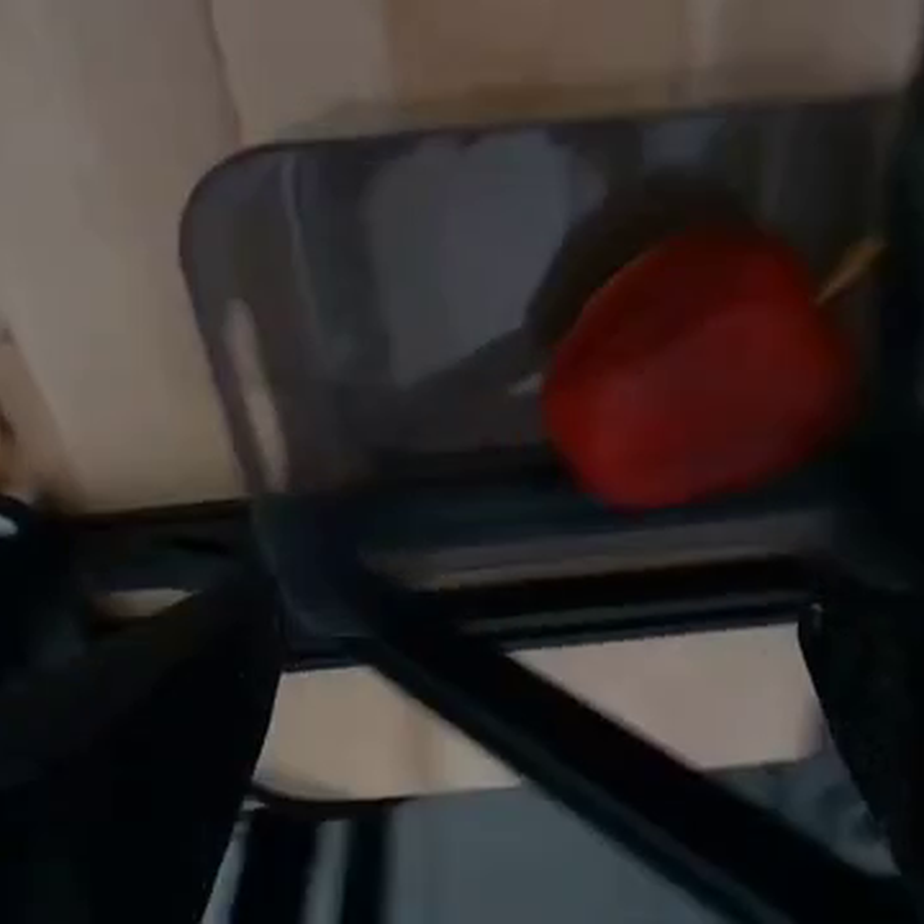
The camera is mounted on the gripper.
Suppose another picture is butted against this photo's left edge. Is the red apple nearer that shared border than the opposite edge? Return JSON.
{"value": "no"}
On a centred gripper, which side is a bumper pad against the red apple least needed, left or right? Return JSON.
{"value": "left"}
